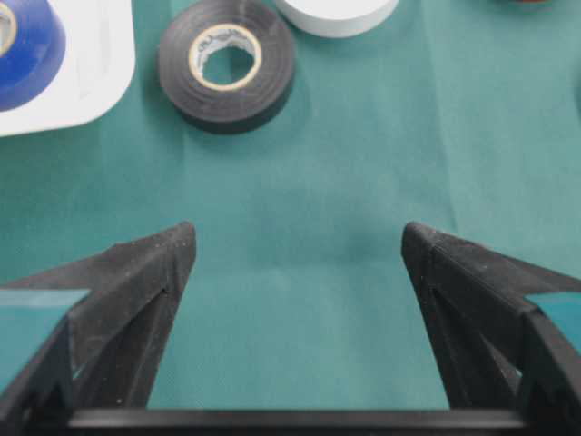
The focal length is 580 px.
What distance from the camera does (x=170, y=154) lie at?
0.301 meters

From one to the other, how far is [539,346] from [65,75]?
0.943 feet

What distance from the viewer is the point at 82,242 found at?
0.959 feet

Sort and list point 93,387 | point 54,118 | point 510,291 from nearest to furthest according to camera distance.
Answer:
1. point 510,291
2. point 93,387
3. point 54,118

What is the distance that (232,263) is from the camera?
28.7 centimetres

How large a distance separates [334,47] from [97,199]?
149 millimetres

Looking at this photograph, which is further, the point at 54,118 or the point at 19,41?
the point at 19,41

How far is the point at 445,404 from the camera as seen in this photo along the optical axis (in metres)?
0.267

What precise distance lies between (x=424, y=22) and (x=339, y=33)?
4.7cm

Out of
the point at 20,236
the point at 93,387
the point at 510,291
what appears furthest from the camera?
the point at 20,236

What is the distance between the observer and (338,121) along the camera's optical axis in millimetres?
302

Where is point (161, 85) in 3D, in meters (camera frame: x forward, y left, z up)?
(0.290, 0.060, 0.064)

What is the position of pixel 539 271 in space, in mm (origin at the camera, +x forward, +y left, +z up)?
(117, -52, -12)

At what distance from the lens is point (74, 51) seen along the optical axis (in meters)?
0.314

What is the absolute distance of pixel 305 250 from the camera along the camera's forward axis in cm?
28.7

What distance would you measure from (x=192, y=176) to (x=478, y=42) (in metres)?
0.169

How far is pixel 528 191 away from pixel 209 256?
0.164m

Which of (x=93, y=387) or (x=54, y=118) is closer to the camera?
(x=93, y=387)

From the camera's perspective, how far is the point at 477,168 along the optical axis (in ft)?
0.965

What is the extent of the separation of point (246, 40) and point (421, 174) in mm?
113

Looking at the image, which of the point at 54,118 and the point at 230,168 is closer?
the point at 54,118

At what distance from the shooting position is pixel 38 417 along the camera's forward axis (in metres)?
0.086

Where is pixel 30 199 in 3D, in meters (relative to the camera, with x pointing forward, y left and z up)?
(0.298, 0.130, 0.008)
